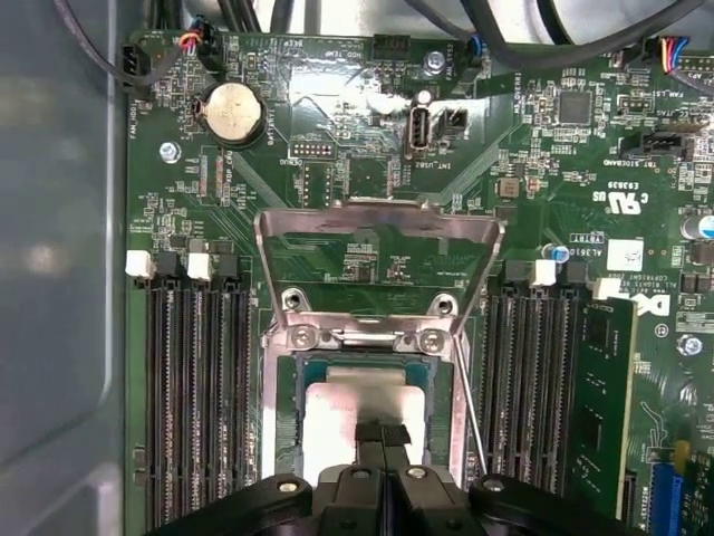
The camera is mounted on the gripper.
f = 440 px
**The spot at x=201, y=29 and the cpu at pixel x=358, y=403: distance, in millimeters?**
It comes to 137 mm.

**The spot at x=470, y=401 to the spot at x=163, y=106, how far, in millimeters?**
Close to 157 mm.

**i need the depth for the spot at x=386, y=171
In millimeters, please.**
Roughly 162 mm from the viewpoint.

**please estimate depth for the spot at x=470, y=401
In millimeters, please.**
Looks like 165 mm.

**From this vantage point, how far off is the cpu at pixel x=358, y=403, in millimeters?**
Close to 159 mm.

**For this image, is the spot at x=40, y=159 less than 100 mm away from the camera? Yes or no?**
no

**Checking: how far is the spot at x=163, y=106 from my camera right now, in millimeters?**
I'd estimate 160 mm.

